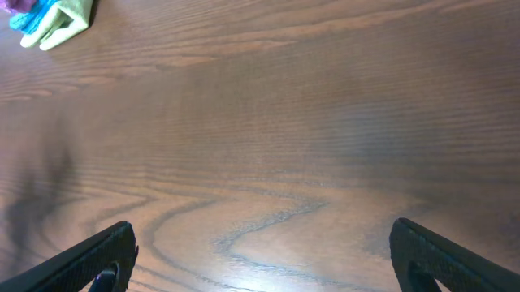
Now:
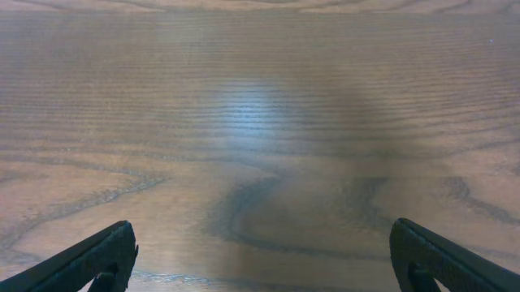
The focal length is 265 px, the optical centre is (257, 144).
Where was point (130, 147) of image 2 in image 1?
[292, 175]
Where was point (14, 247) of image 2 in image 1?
[229, 250]
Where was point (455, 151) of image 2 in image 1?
out of view
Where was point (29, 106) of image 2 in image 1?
[214, 144]
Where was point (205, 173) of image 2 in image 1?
[359, 198]
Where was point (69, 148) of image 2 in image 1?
[247, 178]
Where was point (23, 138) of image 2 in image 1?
[216, 170]
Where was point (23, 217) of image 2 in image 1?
[230, 229]
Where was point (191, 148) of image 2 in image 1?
[343, 176]
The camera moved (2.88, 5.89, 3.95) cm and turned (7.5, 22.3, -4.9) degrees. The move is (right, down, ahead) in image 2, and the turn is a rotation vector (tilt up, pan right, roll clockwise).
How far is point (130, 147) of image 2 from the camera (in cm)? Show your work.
Same point in image 1: (292, 175)
Lens distortion: small
Corrected for the turn = (292, 175) rotated by (-7.5, -22.3, 4.9) degrees = (182, 211)
Disparity in y = 211 - 147 = 64 px
Pixels from centre = 211 - 144 = 67 px
Depth = (focal length × move down - pixels from centre × move ahead) / disparity = (265 × 5.89 - 67 × 3.95) / 64 = (1560.85 - 264.65) / 64 = 1296.2 / 64 = 20.3 cm
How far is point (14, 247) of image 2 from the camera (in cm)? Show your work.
Same point in image 1: (229, 250)
Lens distortion: small
Corrected for the turn = (229, 250) rotated by (-7.5, -22.3, 4.9) degrees = (94, 304)
Disparity in x = 94 - 14 = 80 px
Pixels from centre = 94 - 257 = -163 px
Depth = (focal length × move right - pixels from centre × move ahead) / disparity = (265 × 2.88 - (-163) × 3.95) / 80 = (763.2 - (-643.85)) / 80 = 1407.05 / 80 = 17.6 cm
